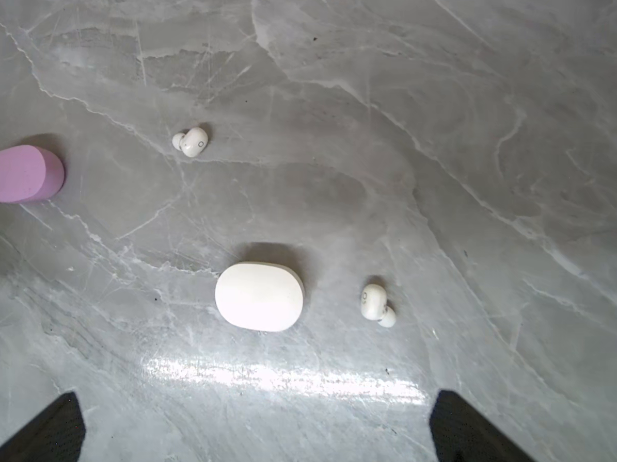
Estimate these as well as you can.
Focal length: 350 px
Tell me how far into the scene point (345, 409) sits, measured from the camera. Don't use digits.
twenty-five centimetres
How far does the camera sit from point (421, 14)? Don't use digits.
twenty-four centimetres
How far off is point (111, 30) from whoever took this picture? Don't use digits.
twenty-six centimetres
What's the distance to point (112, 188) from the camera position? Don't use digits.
twenty-six centimetres
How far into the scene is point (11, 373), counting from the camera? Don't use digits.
twenty-seven centimetres
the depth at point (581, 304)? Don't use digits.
twenty-four centimetres
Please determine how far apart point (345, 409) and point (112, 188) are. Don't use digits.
twenty-three centimetres
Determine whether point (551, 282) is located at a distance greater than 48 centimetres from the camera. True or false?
false
